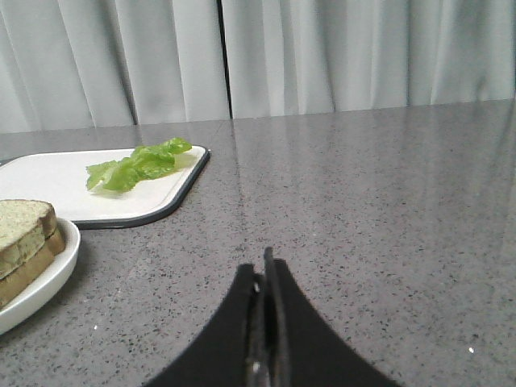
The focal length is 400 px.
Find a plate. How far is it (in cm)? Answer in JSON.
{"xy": [36, 294], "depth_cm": 26.5}
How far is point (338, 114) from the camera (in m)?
0.73
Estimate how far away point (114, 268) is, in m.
0.32
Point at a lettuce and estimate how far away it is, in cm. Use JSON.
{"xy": [149, 163], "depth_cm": 49.8}
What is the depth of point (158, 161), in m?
0.49
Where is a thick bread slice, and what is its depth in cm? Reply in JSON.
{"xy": [20, 278], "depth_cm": 29.7}
